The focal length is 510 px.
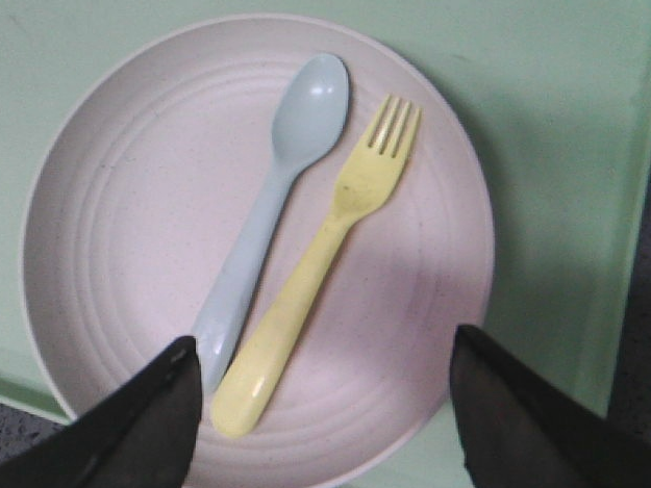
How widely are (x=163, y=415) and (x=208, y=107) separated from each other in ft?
0.601

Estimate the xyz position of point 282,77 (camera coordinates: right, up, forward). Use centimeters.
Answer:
(-2.0, 7.7, 23.6)

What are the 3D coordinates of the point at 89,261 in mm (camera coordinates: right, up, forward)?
(-107, -8, 234)

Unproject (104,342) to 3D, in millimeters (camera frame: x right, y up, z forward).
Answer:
(-96, -43, 226)

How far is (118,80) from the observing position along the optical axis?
23.1cm

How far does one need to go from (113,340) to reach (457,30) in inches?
8.24

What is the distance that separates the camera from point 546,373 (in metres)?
0.213

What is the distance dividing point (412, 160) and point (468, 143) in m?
0.028

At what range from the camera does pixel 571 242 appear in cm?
21.8

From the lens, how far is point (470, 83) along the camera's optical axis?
0.232m

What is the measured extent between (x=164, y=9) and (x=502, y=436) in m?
0.255

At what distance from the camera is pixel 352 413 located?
0.209 metres

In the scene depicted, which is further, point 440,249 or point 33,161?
point 33,161

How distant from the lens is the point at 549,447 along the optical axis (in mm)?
70

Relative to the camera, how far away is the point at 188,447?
0.101m

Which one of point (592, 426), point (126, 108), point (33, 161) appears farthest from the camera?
point (33, 161)

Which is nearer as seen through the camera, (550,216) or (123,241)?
(550,216)

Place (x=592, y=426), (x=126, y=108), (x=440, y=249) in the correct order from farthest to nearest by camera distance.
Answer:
(x=126, y=108) → (x=440, y=249) → (x=592, y=426)

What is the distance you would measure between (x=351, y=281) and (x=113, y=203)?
11.8 centimetres

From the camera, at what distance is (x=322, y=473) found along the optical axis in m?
0.194

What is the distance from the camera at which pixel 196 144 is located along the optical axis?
0.796 ft

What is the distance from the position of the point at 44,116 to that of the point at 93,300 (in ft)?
0.339

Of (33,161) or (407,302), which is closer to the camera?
(407,302)
